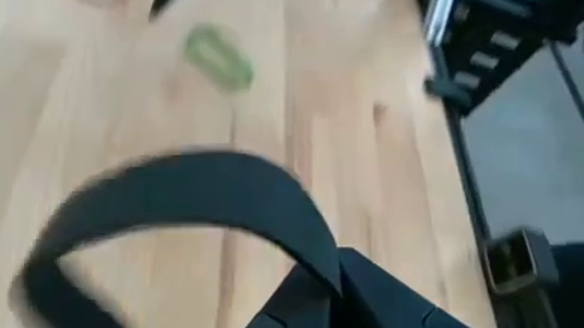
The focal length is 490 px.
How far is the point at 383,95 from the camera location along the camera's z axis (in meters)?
0.505

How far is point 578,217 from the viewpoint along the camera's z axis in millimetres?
1869

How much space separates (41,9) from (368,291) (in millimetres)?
410

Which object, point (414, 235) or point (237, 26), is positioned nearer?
point (414, 235)

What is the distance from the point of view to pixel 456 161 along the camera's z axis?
489mm

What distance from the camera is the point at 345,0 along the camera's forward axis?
578 millimetres

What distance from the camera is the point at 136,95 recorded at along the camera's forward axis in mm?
384

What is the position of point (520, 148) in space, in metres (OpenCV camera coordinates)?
(0.917, -0.063, 1.982)

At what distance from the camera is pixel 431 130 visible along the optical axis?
50.1cm

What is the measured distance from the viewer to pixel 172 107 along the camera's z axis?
0.391 metres

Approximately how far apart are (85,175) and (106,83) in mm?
87

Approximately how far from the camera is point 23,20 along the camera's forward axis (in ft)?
1.254

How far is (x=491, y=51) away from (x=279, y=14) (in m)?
0.381

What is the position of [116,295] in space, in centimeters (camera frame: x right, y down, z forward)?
(-10.7, 8.0, 29.2)

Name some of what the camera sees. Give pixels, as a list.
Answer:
- large dark rubber band (175, 190)

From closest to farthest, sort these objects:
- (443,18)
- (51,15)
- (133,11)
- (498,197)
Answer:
1. (51,15)
2. (133,11)
3. (443,18)
4. (498,197)

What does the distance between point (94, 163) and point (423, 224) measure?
272 millimetres

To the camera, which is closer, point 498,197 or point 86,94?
point 86,94
